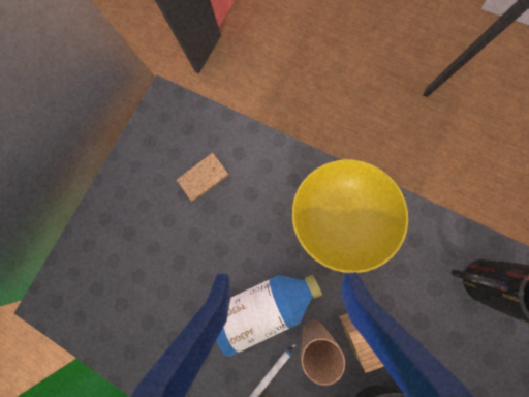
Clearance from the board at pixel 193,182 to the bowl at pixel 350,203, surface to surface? 5.1 in
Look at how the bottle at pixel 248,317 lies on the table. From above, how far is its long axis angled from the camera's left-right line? 26°
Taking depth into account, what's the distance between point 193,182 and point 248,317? 9.1 in
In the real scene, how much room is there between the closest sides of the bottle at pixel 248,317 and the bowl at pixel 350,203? 0.9 in
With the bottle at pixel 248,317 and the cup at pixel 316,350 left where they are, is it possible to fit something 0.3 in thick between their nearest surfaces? yes
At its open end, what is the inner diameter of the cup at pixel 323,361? 2.0 in
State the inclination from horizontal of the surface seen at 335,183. 39°
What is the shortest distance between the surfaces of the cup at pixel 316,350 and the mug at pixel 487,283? 7.4 in
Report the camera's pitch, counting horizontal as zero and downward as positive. 81°
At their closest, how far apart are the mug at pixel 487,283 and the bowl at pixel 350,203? 3.2 in
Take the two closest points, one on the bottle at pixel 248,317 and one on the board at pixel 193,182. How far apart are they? 6.7 in
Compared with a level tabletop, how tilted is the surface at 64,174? 90°
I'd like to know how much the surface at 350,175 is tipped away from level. 53°
